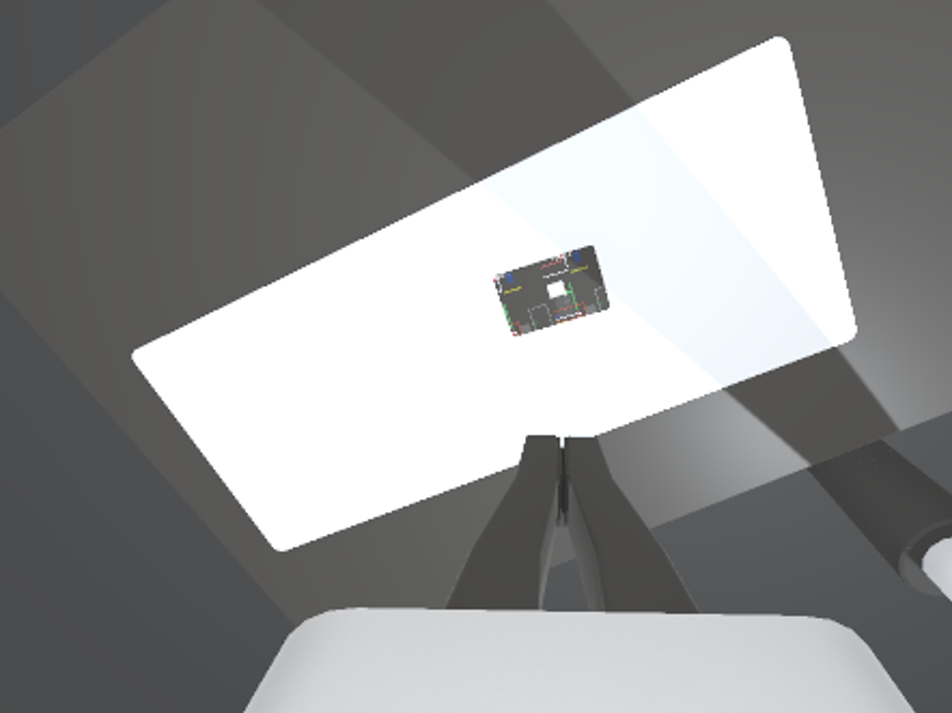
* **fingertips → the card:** 28 centimeters
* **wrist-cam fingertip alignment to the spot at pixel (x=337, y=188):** 17 centimeters to the left, then 8 centimeters up
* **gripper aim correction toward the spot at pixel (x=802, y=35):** 17 centimeters to the right, then 18 centimeters up
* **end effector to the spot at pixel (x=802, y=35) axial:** 28 centimeters
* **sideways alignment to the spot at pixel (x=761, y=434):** 19 centimeters to the right
